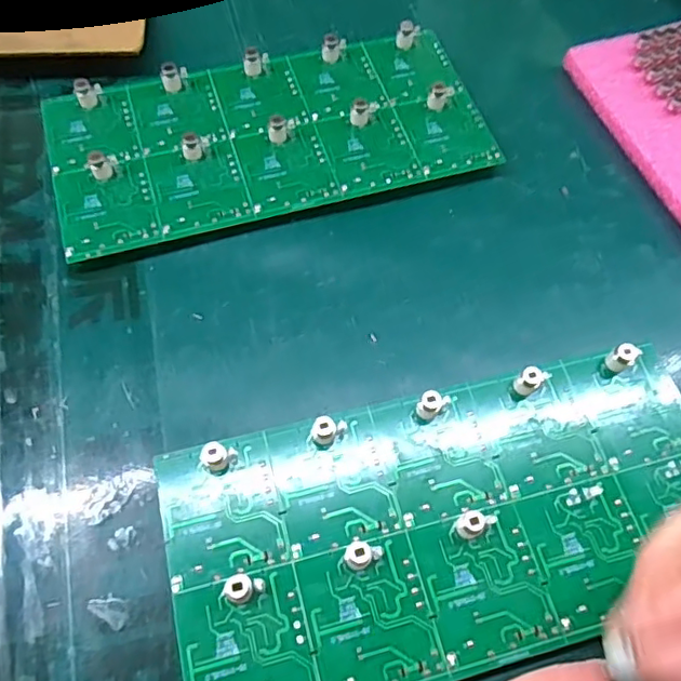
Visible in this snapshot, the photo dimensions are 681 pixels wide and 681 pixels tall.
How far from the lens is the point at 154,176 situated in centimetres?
31.2

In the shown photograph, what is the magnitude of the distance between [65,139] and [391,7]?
0.720 ft

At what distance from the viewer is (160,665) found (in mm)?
225

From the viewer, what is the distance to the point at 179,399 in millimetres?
271

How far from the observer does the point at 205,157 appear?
12.56 inches

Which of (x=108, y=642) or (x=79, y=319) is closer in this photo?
(x=108, y=642)

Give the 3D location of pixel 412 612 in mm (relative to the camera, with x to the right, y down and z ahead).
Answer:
(27, 102, 229)

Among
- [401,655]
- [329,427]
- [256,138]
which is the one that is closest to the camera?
[401,655]

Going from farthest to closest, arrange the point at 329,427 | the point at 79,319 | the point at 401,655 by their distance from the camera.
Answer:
1. the point at 79,319
2. the point at 329,427
3. the point at 401,655

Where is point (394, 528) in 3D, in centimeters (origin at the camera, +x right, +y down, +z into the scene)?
(2.1, 7.4, 24.2)

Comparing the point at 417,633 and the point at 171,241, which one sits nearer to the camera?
the point at 417,633

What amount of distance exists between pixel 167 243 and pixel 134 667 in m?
0.19

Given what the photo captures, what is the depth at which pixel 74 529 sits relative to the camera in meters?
0.24

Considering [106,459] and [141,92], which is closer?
[106,459]

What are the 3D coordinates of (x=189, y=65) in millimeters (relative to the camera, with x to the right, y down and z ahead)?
(-86, -158, 352)

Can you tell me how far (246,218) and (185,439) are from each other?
11.3 centimetres

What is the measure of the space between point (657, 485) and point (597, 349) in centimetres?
6.6

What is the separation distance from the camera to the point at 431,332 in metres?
0.29

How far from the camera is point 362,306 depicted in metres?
0.30

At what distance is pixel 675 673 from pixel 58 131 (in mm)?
348

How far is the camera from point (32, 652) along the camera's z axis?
225 mm

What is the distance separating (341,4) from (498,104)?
0.398 feet

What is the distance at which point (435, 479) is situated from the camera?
0.829 ft
